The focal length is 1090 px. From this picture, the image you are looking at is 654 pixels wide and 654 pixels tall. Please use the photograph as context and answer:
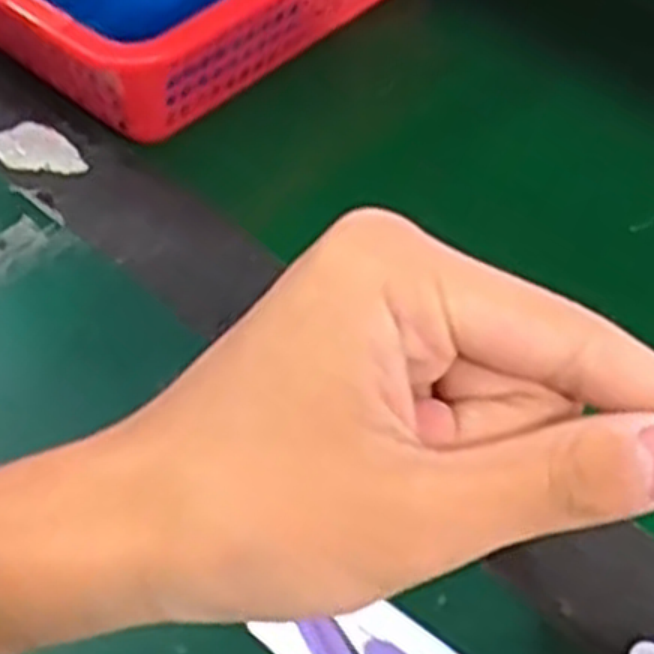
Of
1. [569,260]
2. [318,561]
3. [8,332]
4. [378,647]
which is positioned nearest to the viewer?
[318,561]

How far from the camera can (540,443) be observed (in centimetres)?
22.4

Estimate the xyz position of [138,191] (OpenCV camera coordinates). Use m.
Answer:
(-0.073, -0.053, 0.419)

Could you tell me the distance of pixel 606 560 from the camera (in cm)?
33.1

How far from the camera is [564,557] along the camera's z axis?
33.1 centimetres

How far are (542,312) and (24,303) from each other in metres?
0.22

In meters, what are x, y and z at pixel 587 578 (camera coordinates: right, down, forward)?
(0.074, 0.071, 0.326)

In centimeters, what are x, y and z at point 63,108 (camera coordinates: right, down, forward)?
(-11.0, -9.1, 44.5)

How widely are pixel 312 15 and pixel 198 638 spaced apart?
0.27 m

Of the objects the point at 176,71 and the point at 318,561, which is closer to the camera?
the point at 318,561

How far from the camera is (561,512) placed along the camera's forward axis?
22.0cm

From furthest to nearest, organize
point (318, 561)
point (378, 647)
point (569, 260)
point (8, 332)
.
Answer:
point (569, 260), point (8, 332), point (378, 647), point (318, 561)

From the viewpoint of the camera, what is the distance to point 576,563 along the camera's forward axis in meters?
0.33

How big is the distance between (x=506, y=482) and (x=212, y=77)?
0.26 m

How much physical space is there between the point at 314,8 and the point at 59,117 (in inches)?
4.62

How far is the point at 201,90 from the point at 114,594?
26.0 centimetres

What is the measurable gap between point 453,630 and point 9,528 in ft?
0.47

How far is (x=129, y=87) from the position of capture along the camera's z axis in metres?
0.41

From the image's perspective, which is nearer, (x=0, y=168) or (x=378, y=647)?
(x=378, y=647)

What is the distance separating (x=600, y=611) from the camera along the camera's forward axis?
1.048 feet

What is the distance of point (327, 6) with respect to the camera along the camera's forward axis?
46.4cm

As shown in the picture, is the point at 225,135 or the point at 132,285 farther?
the point at 225,135

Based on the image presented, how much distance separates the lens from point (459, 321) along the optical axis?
22.1 centimetres
